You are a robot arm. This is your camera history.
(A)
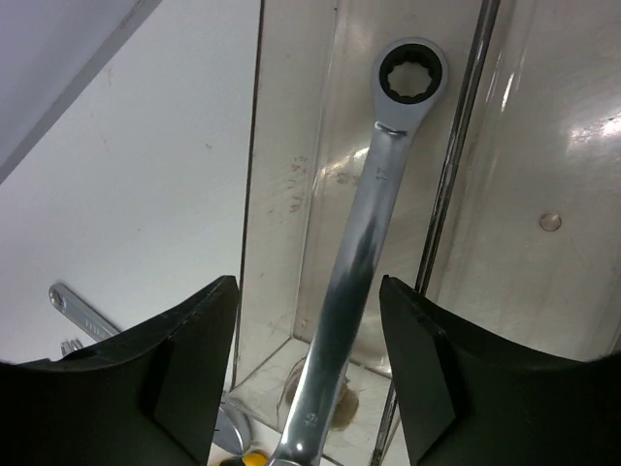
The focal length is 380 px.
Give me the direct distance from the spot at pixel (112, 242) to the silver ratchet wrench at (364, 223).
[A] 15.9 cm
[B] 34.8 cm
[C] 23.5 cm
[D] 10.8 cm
[C]
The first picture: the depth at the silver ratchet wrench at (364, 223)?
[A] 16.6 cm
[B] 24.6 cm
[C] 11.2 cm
[A]
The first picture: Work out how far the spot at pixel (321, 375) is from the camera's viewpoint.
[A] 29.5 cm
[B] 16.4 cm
[B]
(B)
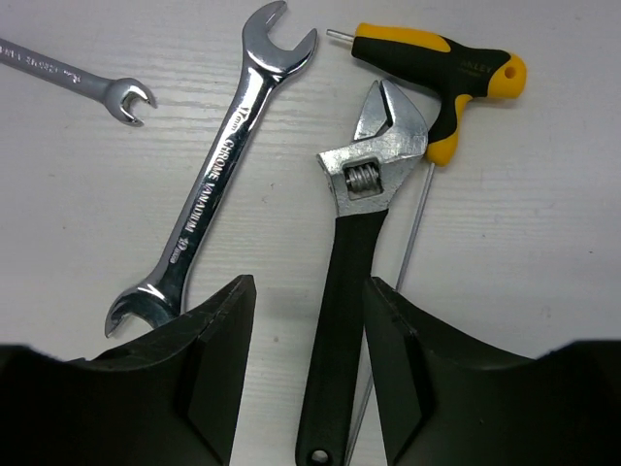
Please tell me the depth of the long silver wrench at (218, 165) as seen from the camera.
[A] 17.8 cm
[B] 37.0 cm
[A]
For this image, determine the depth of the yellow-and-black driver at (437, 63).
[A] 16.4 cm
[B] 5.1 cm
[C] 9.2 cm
[A]
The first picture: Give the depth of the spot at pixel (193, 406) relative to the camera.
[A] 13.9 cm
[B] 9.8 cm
[B]
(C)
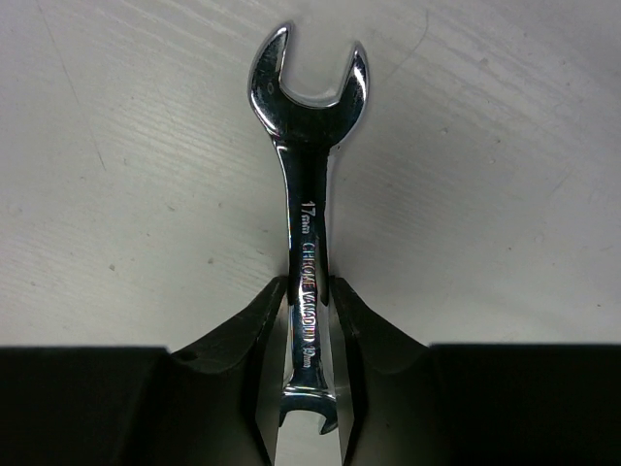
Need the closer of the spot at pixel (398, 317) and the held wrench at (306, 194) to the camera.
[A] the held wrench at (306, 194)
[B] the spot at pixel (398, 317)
[A]
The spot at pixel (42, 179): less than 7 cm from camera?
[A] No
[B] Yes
[A]
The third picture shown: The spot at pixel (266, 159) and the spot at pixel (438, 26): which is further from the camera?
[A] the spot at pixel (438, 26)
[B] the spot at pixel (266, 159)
[B]
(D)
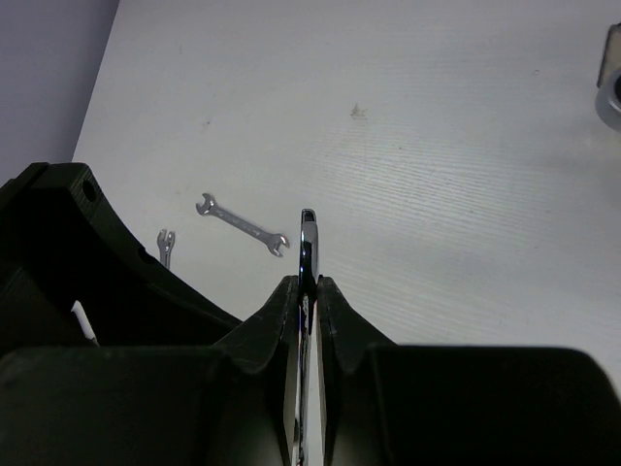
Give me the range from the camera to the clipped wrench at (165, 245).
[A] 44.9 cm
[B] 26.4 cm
[A]
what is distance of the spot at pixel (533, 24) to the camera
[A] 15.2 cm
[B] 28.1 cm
[B]
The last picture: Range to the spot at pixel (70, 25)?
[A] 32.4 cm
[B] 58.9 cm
[B]
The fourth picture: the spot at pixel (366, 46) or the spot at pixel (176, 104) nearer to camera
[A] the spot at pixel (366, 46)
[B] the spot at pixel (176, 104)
[A]
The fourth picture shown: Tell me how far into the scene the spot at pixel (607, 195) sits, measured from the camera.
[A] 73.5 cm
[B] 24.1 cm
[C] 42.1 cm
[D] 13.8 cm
[B]
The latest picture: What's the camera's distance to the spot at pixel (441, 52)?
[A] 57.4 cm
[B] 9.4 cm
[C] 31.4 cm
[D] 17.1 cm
[C]
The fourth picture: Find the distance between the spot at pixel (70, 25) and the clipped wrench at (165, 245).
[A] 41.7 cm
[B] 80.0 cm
[A]
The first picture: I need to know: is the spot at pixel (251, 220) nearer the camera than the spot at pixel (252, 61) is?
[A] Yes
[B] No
[A]
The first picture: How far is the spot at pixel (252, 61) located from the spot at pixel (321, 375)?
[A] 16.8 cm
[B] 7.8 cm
[A]
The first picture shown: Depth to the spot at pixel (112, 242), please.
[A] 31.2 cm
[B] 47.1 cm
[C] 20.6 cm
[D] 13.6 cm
[A]
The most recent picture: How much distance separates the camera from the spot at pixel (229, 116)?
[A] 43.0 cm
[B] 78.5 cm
[A]
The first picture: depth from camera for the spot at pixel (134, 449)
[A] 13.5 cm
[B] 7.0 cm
[B]
